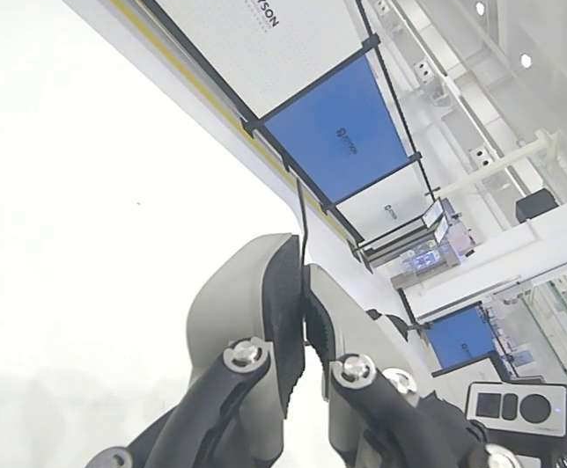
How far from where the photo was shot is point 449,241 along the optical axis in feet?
13.84

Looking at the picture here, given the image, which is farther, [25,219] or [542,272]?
[542,272]

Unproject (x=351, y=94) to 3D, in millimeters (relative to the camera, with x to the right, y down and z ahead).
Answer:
(468, -940, 2757)

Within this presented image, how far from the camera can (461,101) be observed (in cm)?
493.0

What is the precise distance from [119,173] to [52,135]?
0.06m

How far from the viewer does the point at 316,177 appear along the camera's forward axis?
3380 millimetres

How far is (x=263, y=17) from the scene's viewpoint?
7.115ft

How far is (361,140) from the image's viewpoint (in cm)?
314.8

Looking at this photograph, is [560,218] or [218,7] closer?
[218,7]

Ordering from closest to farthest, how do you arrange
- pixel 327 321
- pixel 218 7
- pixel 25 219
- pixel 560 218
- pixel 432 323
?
pixel 327 321 < pixel 25 219 < pixel 218 7 < pixel 560 218 < pixel 432 323

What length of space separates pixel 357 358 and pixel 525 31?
5411mm

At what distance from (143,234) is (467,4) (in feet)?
19.40

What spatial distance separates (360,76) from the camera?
104.59 inches

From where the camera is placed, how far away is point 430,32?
17.216 ft

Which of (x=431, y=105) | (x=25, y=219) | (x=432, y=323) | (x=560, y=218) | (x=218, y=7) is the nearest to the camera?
(x=25, y=219)

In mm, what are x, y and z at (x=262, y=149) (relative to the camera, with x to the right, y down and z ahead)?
(-141, -589, 2882)

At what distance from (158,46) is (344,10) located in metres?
1.02

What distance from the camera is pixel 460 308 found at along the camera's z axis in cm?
402.8

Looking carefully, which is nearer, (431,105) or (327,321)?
(327,321)

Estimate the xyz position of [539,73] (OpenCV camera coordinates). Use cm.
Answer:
(279.2, -174.9, 435.7)

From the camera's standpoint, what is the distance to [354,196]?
3724 mm

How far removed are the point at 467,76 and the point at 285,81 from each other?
141.13 inches

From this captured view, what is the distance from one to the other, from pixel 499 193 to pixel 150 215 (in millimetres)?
5034
